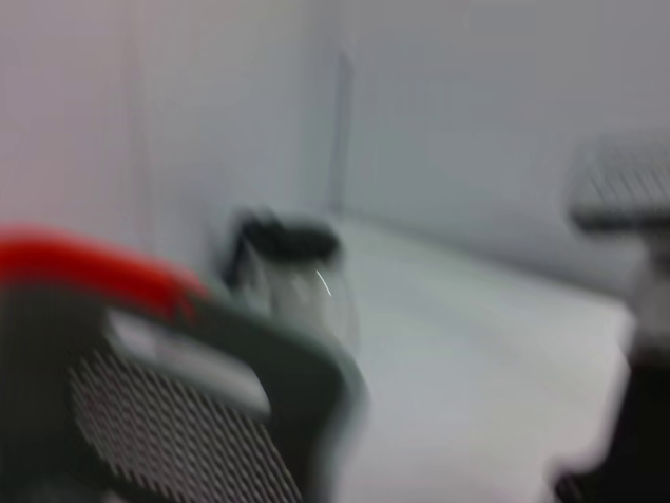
Q: Depth reading at pixel (521, 461)?
A: That's 56 cm.
Q: Depth estimate for pixel (43, 284), please.
A: Looks like 40 cm.
Q: Which object lies further away from the lens, pixel (524, 285) or pixel (339, 367)?
A: Pixel (524, 285) is further.
Q: Distance between pixel (524, 285) and pixel (521, 461) please
A: Looks like 31 cm.
Q: depth from camera for pixel (416, 282)
A: About 80 cm from the camera.
Q: Taking 70 cm as the threshold, is pixel (45, 268) beyond it from the camera?
A: nope
